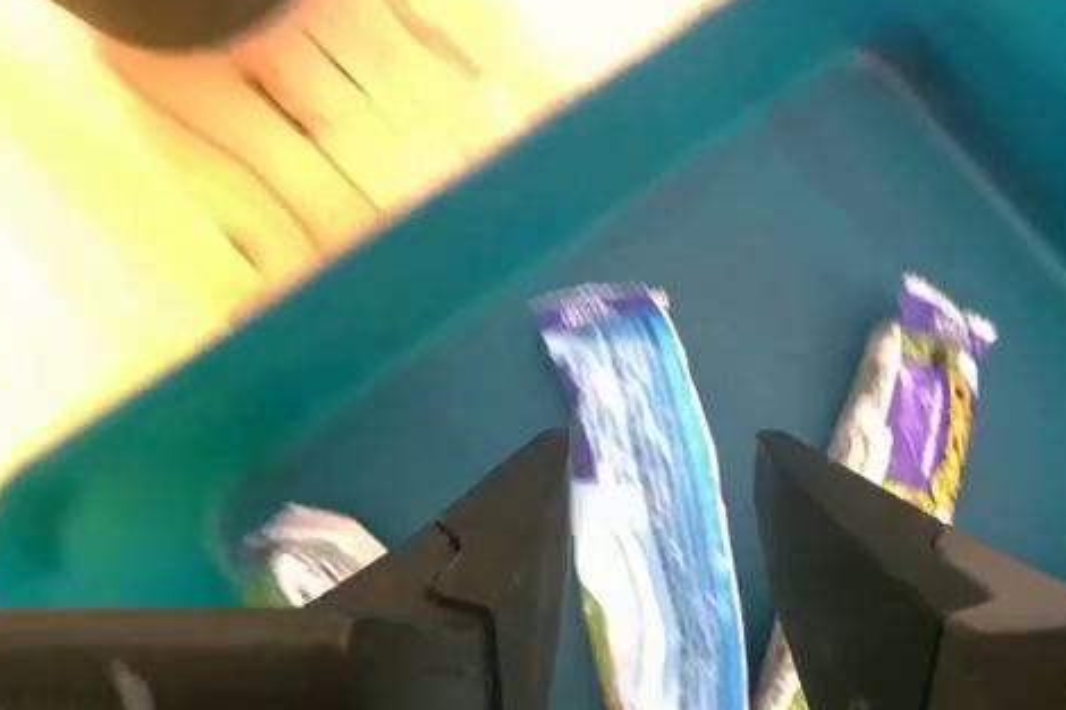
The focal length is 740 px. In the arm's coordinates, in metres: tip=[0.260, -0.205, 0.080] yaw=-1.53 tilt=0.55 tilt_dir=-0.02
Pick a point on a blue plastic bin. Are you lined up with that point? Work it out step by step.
Blue plastic bin: pixel (937, 114)
Where the gripper would land: (630, 466)
Error right in the image ≈ 0.095 m
Error up in the image ≈ 0.103 m
Image right, in the arm's axes = (cos(yaw), sin(yaw)) = (cos(-1.53), sin(-1.53)) = (0.041, -0.999)
Image up, in the arm's axes = (-sin(yaw), cos(yaw)) = (0.999, 0.041)
Move = error right × image right + error up × image up = 0.095 × (0.041, -0.999) + 0.103 × (0.999, 0.041) = (0.107, -0.091) m
Target = tip + move = (0.260, -0.205) + (0.107, -0.091) = (0.367, -0.296) m
Length of the move = √(0.107² + (-0.091)²) = 0.140 m
Lined up (within 0.02 m)? 0.140 ≥ 0.02, so no
